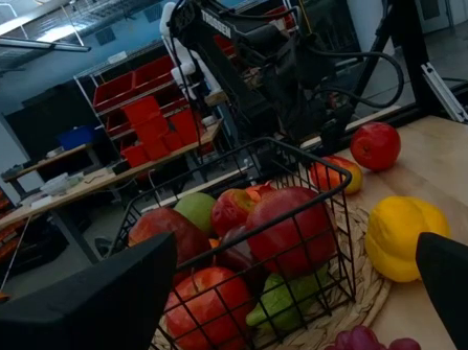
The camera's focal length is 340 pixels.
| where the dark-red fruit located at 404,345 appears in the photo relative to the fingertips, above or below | below |
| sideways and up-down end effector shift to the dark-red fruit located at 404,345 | 3 inches to the right; 5 inches down |
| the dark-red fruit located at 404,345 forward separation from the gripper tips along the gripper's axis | 3 inches |
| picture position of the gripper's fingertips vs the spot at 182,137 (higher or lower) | lower |
